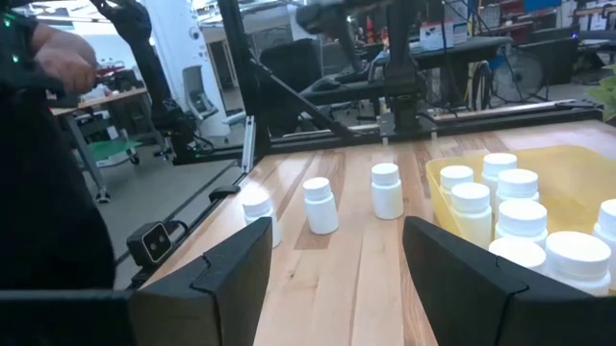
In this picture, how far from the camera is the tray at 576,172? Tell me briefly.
Roughly 38.0 cm.
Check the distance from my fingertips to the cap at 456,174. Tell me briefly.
About 29.7 cm from the cap at 456,174.
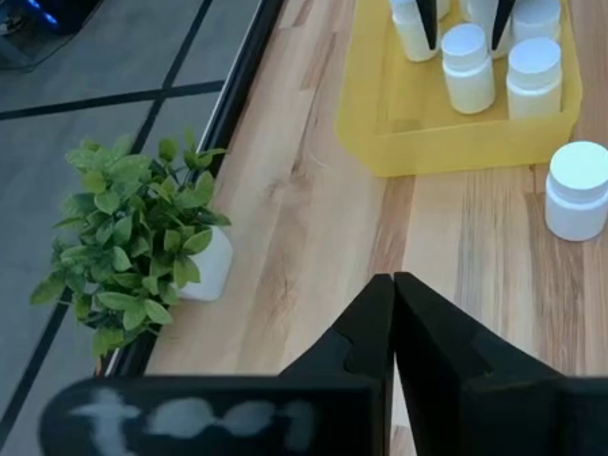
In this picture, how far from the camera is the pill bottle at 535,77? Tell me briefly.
Roughly 31.2 cm.
